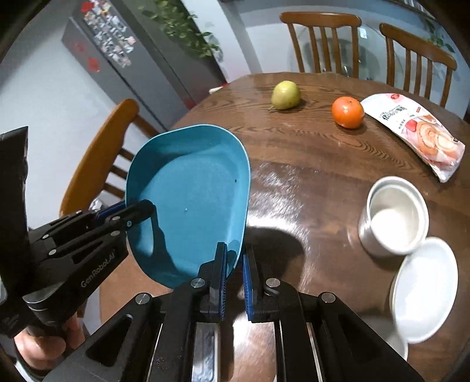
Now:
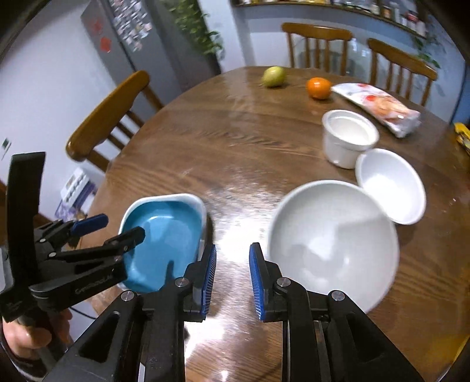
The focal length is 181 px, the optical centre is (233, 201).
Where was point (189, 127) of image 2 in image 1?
hidden
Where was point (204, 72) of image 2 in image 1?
[205, 78]
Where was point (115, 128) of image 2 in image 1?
[110, 174]
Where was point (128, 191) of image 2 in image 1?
[134, 269]
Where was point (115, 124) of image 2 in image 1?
[108, 170]
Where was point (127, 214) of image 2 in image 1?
hidden
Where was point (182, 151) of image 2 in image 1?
hidden
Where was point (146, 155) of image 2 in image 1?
hidden
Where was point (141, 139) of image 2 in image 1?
hidden
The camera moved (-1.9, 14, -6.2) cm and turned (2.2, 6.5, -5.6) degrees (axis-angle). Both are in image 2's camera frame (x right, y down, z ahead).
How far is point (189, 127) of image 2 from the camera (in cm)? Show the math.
Match in image 1: hidden, so can't triangulate
Depth: about 38.7 cm
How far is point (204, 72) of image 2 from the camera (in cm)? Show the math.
Match in image 1: (205, 78)
Lens distortion: too large to triangulate
Depth: about 113.4 cm
